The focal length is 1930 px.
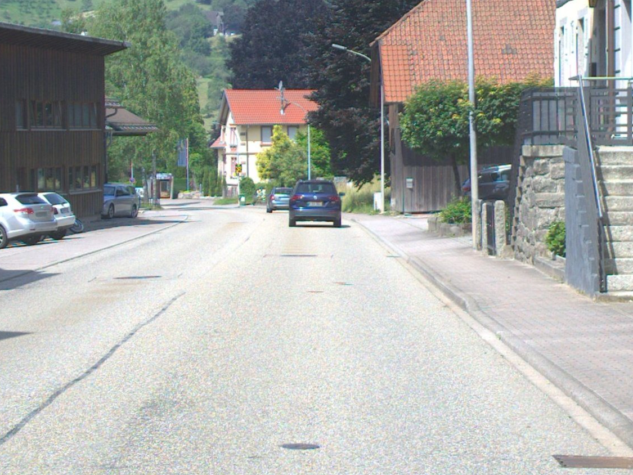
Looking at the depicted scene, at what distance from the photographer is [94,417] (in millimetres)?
12391

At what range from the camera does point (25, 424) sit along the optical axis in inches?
471

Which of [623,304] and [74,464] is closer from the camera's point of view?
[74,464]

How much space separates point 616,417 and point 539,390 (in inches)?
73.8

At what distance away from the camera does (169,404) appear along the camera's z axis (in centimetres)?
1334

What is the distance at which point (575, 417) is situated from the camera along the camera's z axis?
42.4ft

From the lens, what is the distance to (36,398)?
13.4 m

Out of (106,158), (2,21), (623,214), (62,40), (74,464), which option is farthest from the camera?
(106,158)

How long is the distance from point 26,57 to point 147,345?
49.8m

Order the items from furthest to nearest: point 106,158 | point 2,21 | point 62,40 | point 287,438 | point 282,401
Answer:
point 106,158 > point 62,40 > point 2,21 > point 282,401 > point 287,438

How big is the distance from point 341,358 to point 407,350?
1.16m

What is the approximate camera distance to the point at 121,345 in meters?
17.6

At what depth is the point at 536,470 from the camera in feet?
34.3

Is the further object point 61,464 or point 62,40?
point 62,40

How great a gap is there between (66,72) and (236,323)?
51.1 metres

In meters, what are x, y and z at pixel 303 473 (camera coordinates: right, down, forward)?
(-0.07, 1.24, 10.26)

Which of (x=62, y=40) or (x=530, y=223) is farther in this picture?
(x=62, y=40)

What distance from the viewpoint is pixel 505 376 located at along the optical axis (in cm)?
1553

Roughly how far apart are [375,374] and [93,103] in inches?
2340

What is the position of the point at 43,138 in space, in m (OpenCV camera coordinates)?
(-9.67, -3.48, 68.23)

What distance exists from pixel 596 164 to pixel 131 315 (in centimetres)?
693

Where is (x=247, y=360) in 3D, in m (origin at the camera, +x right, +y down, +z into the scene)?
(-0.59, 1.04, 16.49)

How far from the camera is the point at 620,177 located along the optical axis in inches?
989
